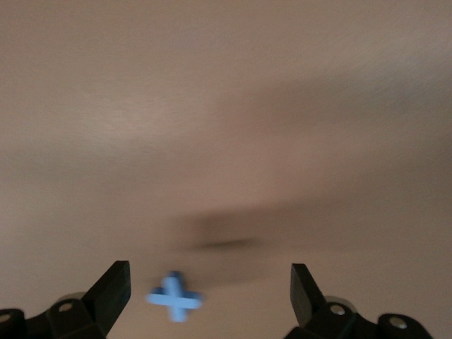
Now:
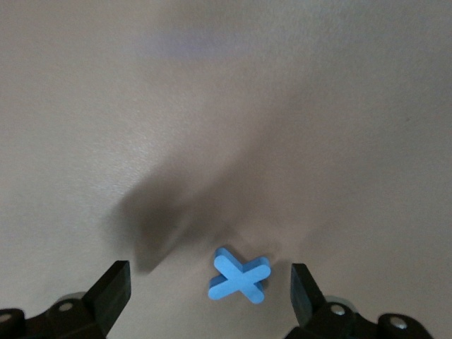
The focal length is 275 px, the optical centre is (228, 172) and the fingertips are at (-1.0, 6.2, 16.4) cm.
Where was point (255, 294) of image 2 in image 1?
[177, 315]
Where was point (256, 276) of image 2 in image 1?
[185, 304]
